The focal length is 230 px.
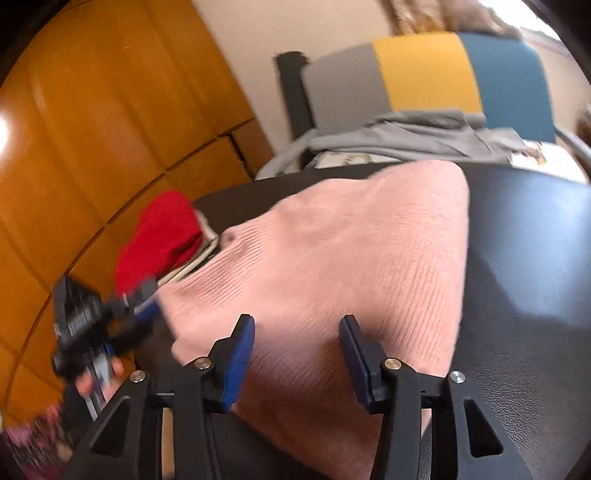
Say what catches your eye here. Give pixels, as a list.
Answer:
- grey-yellow-blue chair (425, 74)
- dark table (536, 259)
- pink sweater (332, 259)

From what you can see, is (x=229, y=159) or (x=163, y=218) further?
(x=229, y=159)

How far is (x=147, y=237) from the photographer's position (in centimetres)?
41.6

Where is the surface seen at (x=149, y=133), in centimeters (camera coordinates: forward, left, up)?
(70.2, 61.0, 52.9)

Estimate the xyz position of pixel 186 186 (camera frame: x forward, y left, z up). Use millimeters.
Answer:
(904, 485, 327)

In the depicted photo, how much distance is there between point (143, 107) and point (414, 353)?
1.127 metres

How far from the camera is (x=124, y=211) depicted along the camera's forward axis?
695mm

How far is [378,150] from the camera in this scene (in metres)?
0.639

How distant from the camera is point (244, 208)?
21.64 inches

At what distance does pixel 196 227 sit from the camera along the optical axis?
0.372m

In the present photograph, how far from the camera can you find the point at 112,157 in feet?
1.967

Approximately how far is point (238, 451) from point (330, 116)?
1076mm

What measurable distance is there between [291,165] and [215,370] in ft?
2.463

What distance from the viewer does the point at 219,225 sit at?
1.749 feet

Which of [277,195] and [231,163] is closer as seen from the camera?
[277,195]

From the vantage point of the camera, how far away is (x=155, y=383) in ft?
0.220

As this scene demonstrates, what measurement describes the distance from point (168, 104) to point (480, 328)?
1.217 metres

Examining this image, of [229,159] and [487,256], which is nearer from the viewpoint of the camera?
[487,256]
